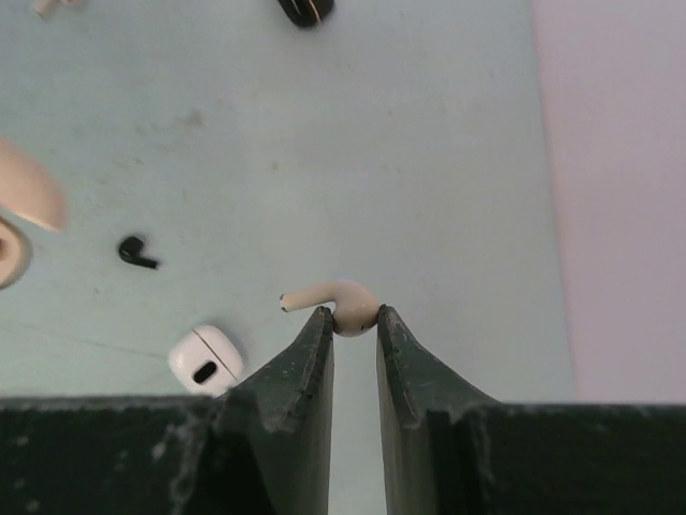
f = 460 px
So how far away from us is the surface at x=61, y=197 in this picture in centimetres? About 12.9 centimeters from the camera.
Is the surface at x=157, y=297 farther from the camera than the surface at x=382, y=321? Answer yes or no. Yes
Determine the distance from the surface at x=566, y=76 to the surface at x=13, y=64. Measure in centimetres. Estimated: 55.2 centimeters.
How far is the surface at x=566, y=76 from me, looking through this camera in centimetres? Estimated at 55.0 centimeters.
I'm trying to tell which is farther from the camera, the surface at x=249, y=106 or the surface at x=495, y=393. The surface at x=495, y=393 is the more distant one.
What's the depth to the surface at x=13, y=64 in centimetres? About 28.4 centimeters.
